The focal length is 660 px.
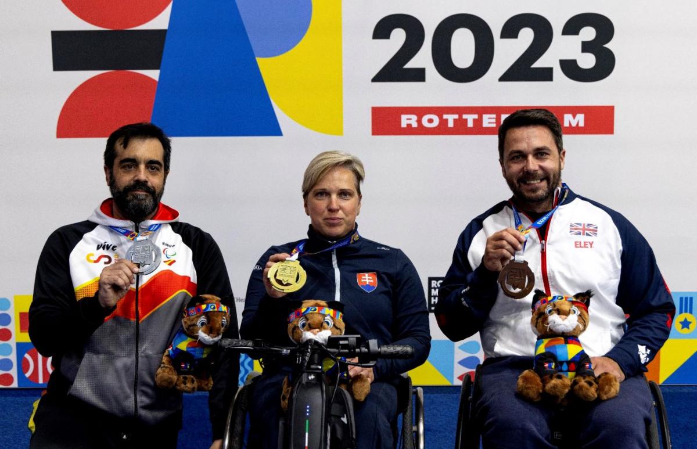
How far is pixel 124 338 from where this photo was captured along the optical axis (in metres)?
2.33

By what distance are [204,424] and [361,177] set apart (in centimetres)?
184

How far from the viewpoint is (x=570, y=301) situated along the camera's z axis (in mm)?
2203

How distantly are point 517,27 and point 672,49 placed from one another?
35.0 inches

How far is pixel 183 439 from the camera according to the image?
3.41 metres

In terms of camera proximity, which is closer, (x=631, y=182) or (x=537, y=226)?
(x=537, y=226)

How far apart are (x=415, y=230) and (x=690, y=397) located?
184 centimetres

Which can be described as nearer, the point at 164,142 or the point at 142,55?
the point at 164,142

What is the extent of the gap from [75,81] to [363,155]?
67.4 inches

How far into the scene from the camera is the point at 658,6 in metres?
3.72

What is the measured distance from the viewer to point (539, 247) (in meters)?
2.46

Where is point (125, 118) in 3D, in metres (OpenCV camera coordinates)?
(-1.29, -0.62, 3.82)

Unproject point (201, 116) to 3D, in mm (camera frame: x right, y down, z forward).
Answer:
(-848, -622, 3793)

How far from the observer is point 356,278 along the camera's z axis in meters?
2.45

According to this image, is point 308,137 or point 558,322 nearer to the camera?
point 558,322

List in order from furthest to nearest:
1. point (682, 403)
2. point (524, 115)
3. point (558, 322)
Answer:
1. point (682, 403)
2. point (524, 115)
3. point (558, 322)

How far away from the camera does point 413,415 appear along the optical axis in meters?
3.64

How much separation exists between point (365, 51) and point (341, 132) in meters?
0.47

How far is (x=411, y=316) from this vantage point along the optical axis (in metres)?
2.44

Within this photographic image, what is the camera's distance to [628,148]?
376cm

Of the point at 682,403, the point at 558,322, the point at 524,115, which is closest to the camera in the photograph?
the point at 558,322

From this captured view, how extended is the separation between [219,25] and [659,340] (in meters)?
2.79

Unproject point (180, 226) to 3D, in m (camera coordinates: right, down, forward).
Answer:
(-0.64, 0.01, 2.53)
